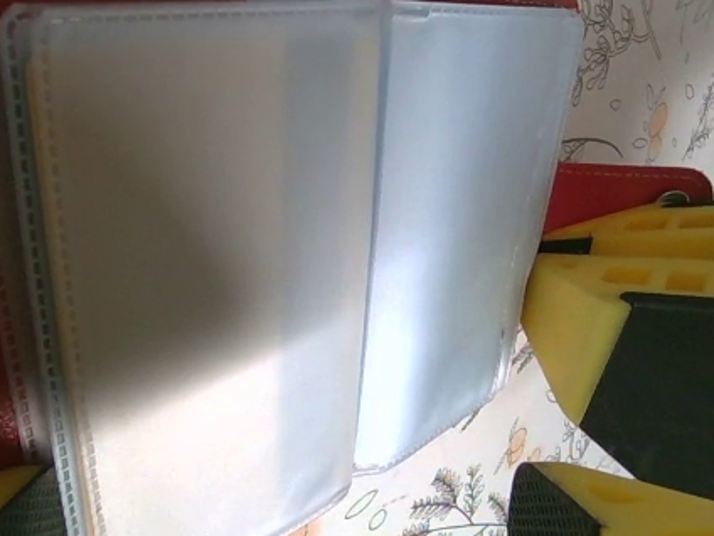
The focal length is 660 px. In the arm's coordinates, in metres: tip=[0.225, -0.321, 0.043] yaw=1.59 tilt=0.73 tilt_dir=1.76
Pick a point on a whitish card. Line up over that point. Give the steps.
Whitish card: pixel (202, 304)
Spot straight below the gripper: (220, 442)
Error right in the picture ~ -0.003 m
Error up in the picture ~ 0.026 m
Picture right, in the arm's axes = (cos(yaw), sin(yaw)) = (cos(1.59), sin(1.59)) = (-0.019, 1.000)
Picture up, in the arm's axes = (-sin(yaw), cos(yaw)) = (-1.000, -0.019)
Move = error right * picture right + error up * picture up = -0.003 * (-0.019, 1.000) + 0.026 * (-1.000, -0.019) = (-0.026, -0.003) m
Goal = tip + move = (0.225, -0.321) + (-0.026, -0.003) = (0.199, -0.324) m
Length of the move = sqrt((-0.026)**2 + (-0.003)**2) = 0.026 m
Lined up before moving (within 0.02 m)? 0.026 >= 0.02, so no
